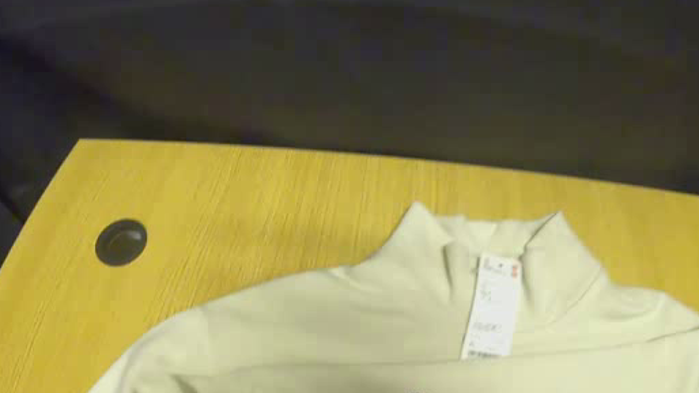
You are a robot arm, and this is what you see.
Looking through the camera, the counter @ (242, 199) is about 17 inches away.
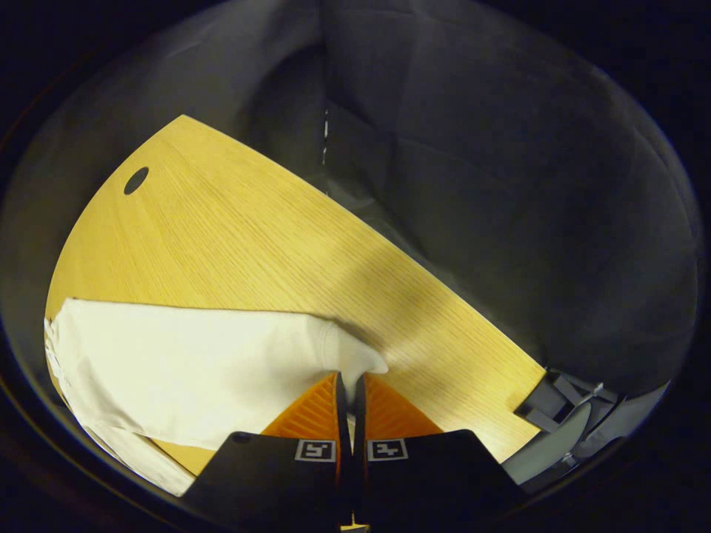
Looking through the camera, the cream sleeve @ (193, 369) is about 6 inches away.
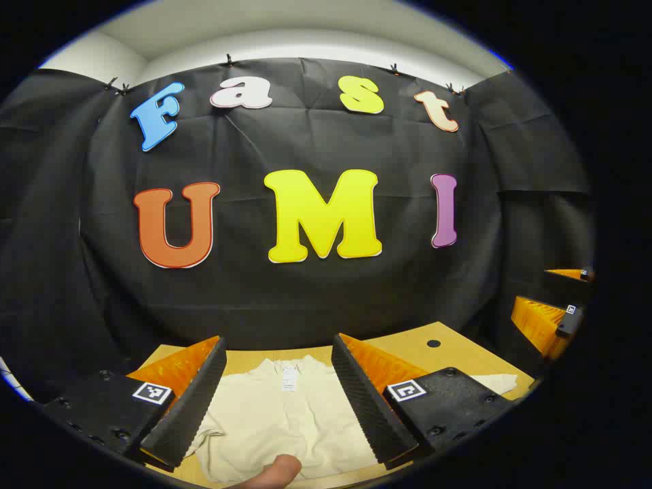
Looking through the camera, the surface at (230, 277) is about 23 inches away.
